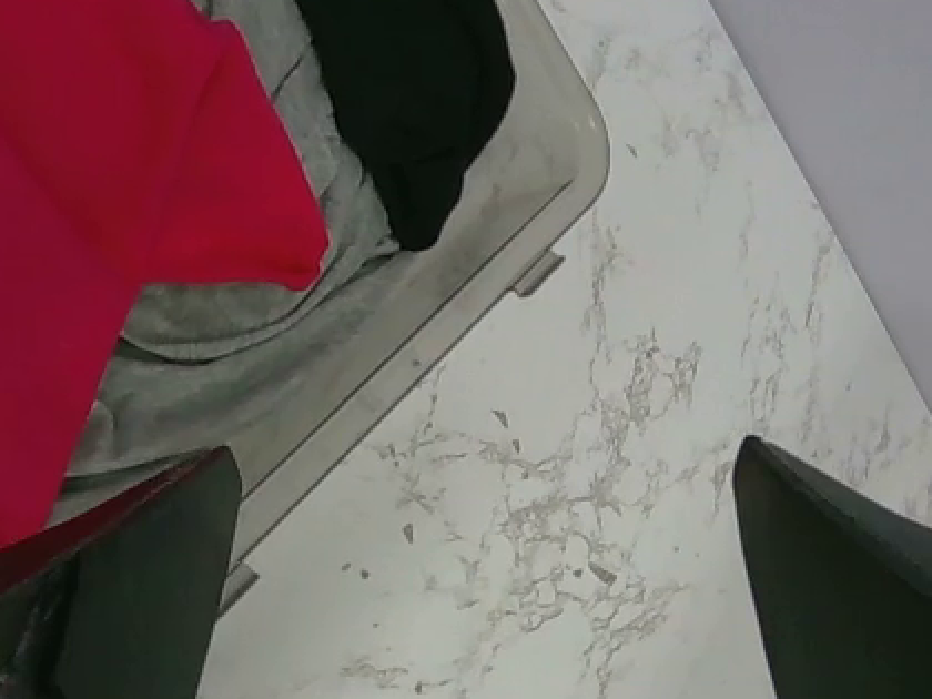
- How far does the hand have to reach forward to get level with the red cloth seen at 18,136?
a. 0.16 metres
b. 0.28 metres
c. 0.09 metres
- a. 0.16 metres
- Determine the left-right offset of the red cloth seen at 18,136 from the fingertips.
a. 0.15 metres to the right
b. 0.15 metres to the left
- b. 0.15 metres to the left
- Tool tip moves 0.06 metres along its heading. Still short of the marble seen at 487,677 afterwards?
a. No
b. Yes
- b. Yes
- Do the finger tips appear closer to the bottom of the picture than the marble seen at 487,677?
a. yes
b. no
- b. no
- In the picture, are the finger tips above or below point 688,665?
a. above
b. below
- a. above
